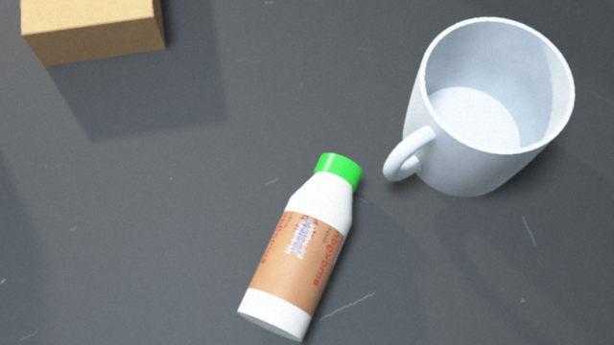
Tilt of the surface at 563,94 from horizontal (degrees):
90
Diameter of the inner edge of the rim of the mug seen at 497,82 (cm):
8.6
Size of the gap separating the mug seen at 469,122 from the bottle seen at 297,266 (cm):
1.6
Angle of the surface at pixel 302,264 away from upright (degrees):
77
